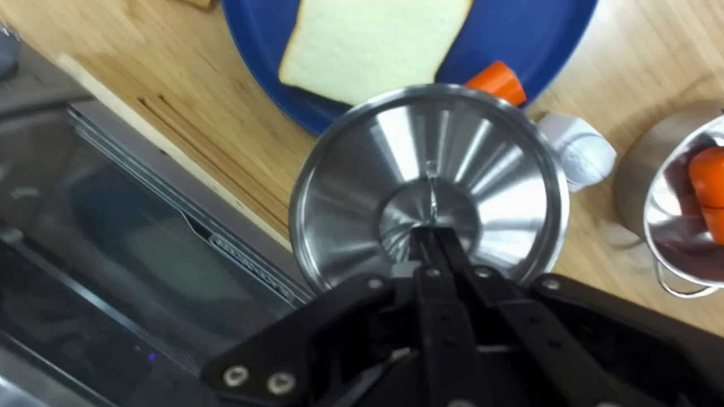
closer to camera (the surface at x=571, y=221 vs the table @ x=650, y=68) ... the table @ x=650, y=68
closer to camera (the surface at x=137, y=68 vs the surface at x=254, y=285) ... the surface at x=254, y=285
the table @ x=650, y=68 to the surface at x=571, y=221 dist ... 0.119 metres
